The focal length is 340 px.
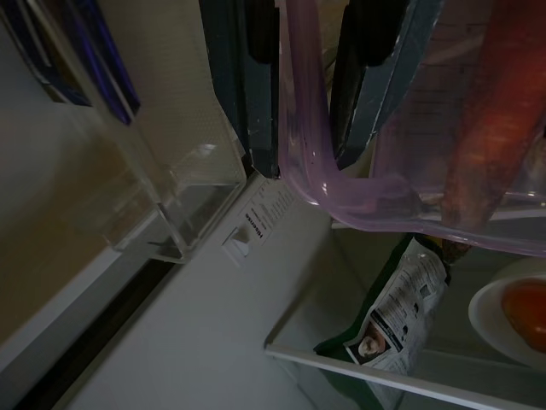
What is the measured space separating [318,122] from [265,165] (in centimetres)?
1.8

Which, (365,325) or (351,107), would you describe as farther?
(365,325)

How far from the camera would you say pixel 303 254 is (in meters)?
0.434

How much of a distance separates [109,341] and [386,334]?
0.239 metres

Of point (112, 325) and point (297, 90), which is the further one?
point (112, 325)

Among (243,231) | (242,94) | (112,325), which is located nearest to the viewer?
(242,94)

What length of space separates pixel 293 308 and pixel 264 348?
0.065 meters

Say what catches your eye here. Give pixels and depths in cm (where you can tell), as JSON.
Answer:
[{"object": "green packet", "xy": [387, 325], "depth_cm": 31.9}, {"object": "orange carrot", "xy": [486, 145]}, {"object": "white bowl", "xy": [512, 312]}]

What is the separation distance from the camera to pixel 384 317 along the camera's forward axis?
32.2 cm

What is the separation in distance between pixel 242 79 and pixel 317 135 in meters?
0.029

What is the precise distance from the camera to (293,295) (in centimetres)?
41.3

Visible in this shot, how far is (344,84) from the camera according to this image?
0.075 metres

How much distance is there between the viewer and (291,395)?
0.383 m

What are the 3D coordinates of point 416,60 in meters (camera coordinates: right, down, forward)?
(0.029, -0.031, 0.068)

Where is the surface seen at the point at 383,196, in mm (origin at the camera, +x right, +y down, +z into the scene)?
(37, -5, 112)

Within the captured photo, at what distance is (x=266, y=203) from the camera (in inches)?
15.66

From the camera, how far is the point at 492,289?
1.125 ft

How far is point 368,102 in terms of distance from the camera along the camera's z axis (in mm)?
73
